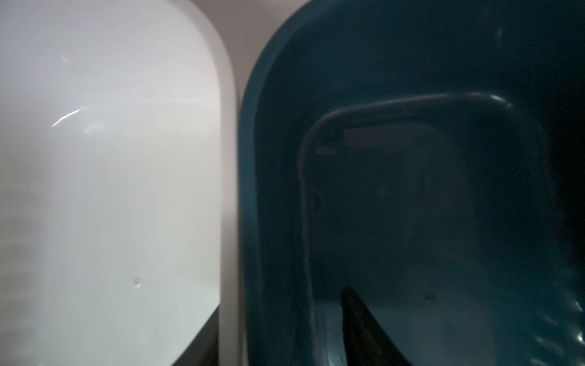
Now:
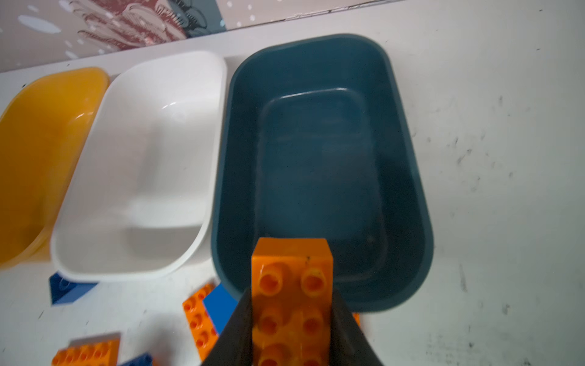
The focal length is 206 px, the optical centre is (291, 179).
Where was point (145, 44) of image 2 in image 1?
out of view
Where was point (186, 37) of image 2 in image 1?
out of view
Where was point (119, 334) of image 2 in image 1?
out of view
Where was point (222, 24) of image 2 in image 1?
out of view
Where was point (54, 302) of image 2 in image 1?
out of view
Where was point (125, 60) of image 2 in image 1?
out of view
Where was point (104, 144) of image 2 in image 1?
out of view
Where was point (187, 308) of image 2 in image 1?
out of view
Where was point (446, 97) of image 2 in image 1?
out of view
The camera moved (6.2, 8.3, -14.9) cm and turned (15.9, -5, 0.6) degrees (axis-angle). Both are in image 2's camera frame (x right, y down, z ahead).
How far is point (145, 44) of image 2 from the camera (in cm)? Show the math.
Same point in image 1: out of view, so can't triangulate
Estimated depth ≈ 42.8 cm
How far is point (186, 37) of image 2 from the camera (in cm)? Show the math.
Same point in image 1: out of view, so can't triangulate
Estimated depth ≈ 41.3 cm
